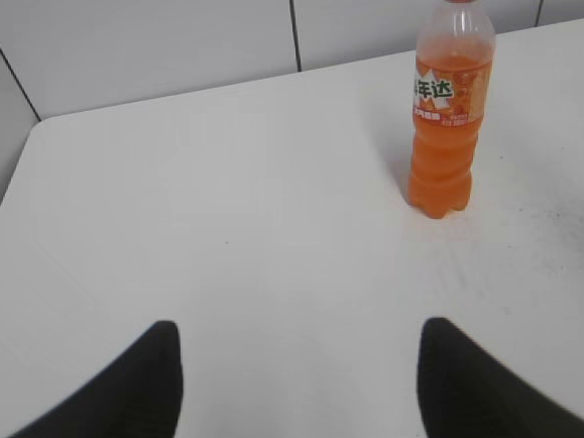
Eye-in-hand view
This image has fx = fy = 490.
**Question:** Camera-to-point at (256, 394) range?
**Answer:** The depth of the point at (256, 394) is 0.390 m.

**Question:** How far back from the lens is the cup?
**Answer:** The camera can't see the cup from here.

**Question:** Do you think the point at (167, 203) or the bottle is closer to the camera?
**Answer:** Of the point at (167, 203) and the bottle, the camera is closer to the bottle.

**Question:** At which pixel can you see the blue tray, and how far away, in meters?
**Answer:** No blue tray in view, so I can't say.

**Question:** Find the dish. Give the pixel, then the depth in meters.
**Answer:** No dish in view, so I can't say.

